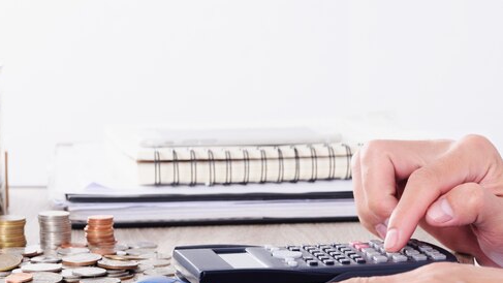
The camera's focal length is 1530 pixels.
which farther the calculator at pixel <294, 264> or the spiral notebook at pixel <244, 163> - the spiral notebook
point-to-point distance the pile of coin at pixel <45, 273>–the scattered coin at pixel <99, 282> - 1.6 inches
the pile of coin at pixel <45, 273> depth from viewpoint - 35.4 inches
